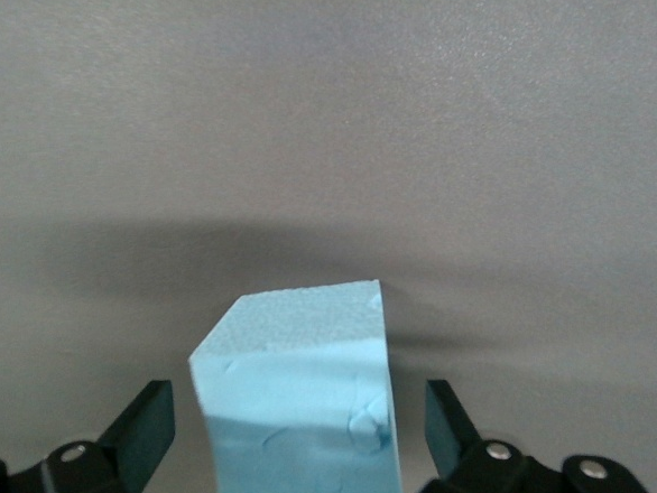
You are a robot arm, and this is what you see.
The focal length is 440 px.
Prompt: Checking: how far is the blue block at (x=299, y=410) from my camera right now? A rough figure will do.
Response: Depth: 5 inches.

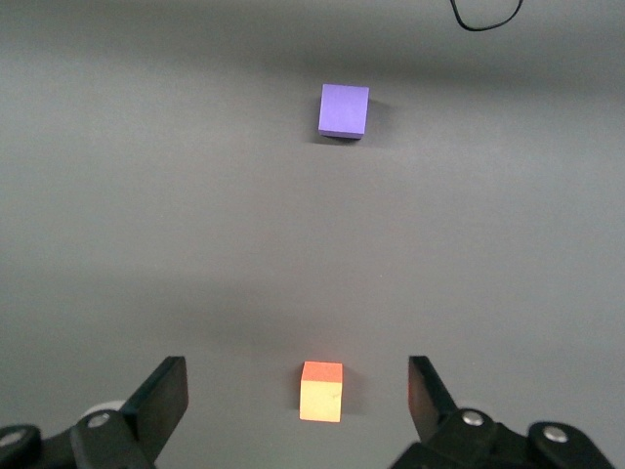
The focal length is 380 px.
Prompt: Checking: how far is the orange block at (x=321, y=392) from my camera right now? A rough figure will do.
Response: Depth: 22 inches.

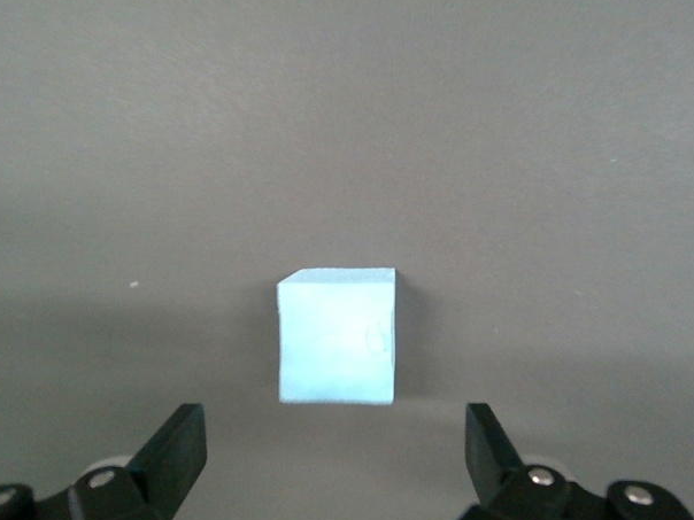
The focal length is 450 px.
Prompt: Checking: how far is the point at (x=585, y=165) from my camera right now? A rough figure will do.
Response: Depth: 10 inches.

